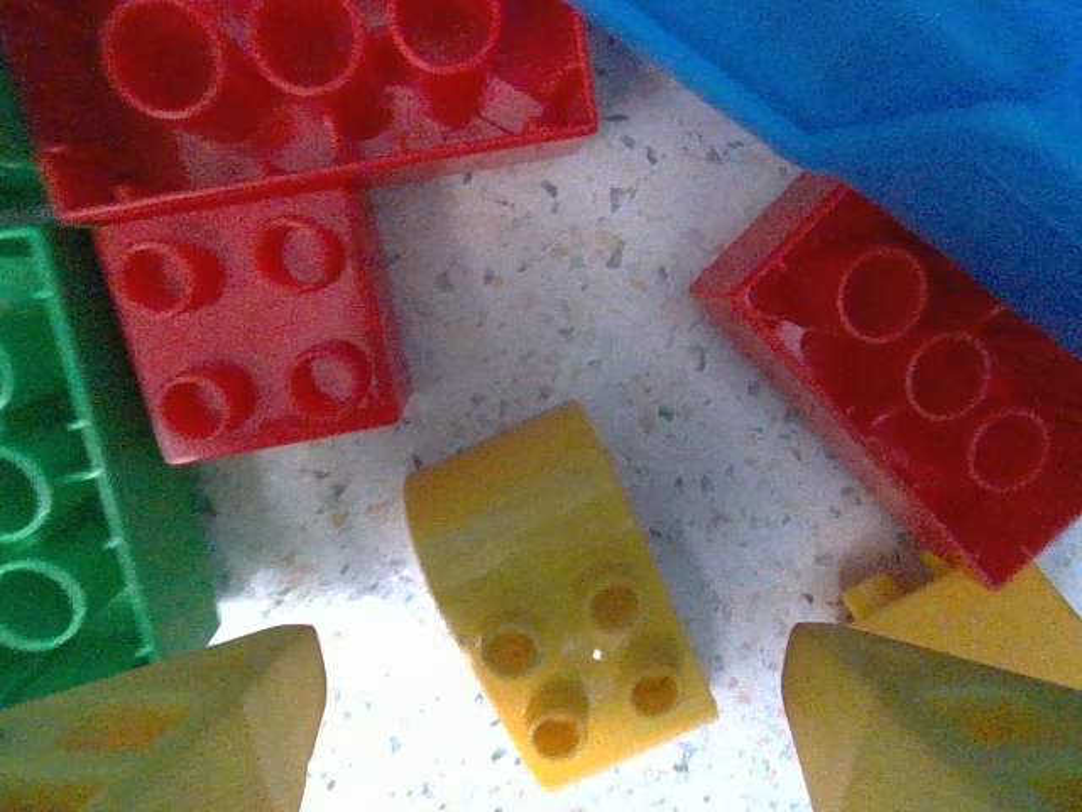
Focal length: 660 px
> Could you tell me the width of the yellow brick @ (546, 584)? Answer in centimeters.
Around 3.0 cm, I'd say.
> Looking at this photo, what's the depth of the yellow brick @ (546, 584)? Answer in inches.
That's 3.7 in.
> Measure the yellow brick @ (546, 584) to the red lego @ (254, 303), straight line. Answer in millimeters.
I get 54 mm.
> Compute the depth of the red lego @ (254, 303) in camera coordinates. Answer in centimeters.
Estimated at 8.3 cm.
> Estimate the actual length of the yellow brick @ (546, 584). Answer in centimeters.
5.3 cm.
